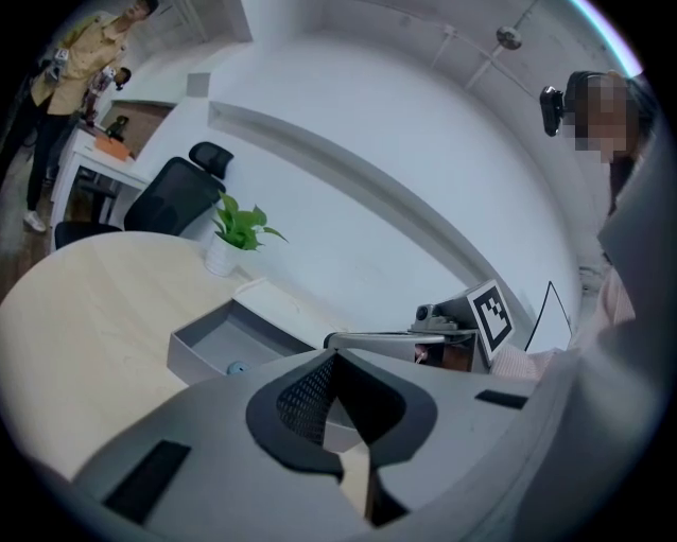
camera range to the box at (201, 339) (mm)	172
less depth (the surface at (365, 178) vs the surface at (253, 300))	surface at (253, 300)
Euclidean the box at (201, 339)–the surface at (415, 143) (mm)	1209
the surface at (298, 272) range from camera (mm)	890
measured depth of the surface at (415, 143) (mm)	741
estimated depth of the surface at (351, 122) (mm)	714
